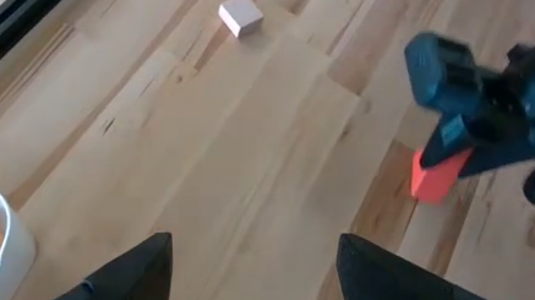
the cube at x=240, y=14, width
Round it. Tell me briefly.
Width-wise, the cube at x=240, y=14 comes in at 3cm.
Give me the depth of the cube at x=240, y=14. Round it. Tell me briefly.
The estimated depth of the cube at x=240, y=14 from the camera is 36cm.
